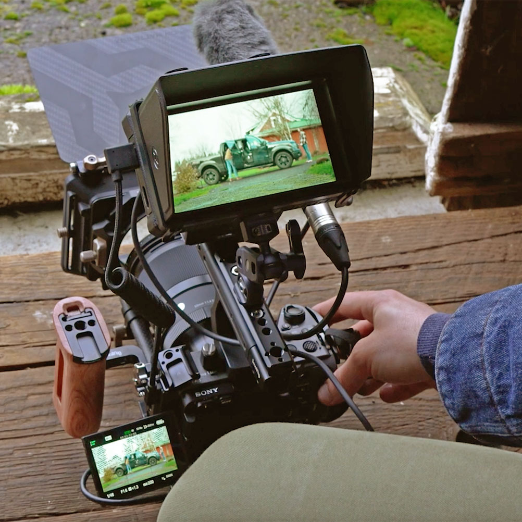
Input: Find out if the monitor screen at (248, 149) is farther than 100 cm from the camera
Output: no
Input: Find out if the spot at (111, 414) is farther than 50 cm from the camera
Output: yes
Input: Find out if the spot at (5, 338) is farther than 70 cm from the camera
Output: yes
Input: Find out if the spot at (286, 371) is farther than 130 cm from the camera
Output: no
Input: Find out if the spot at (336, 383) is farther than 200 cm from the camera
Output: no
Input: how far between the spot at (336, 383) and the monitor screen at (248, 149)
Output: 19.9 cm
